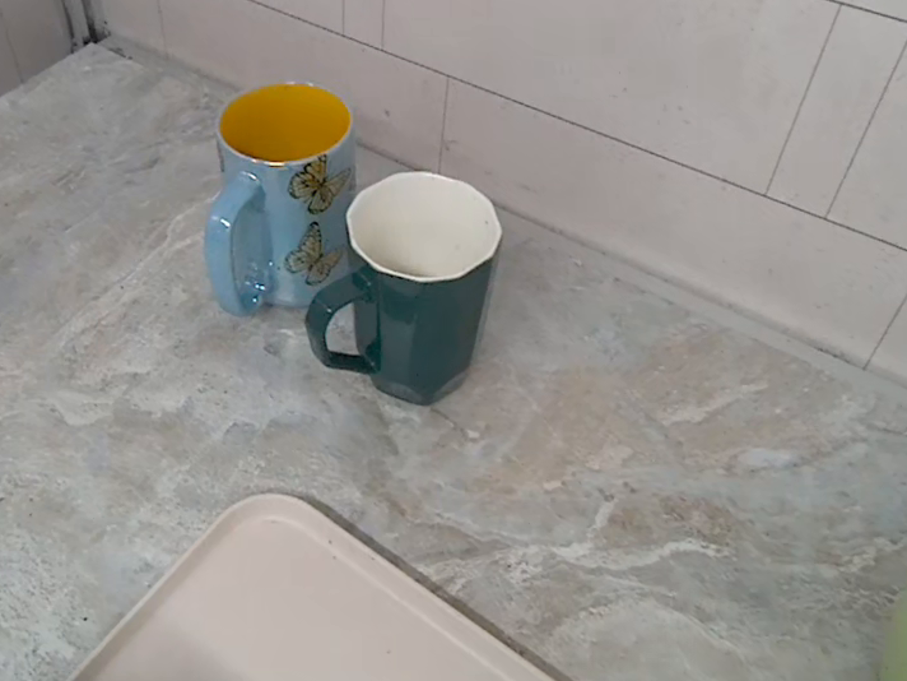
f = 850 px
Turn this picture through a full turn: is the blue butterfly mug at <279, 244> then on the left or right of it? left
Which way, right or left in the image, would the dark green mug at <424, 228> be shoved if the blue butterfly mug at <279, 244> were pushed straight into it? right
